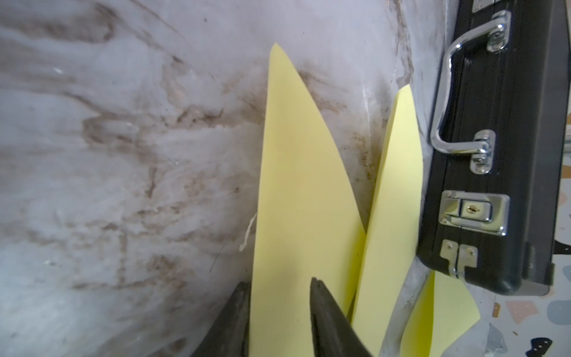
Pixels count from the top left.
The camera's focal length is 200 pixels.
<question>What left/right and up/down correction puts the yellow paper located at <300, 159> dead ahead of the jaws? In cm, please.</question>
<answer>Right: 0.9 cm, up: 4.7 cm</answer>
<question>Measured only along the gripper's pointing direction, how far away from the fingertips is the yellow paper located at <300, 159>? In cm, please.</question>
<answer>4.0 cm</answer>
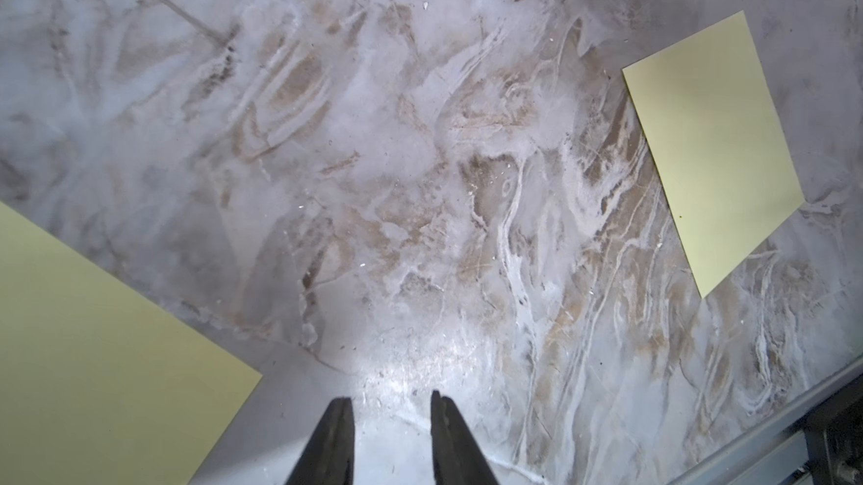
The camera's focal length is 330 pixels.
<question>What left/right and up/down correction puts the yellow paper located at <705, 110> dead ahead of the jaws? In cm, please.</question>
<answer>Right: 21.0 cm, up: 5.1 cm</answer>
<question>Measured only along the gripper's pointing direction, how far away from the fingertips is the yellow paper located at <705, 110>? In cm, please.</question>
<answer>16.8 cm</answer>
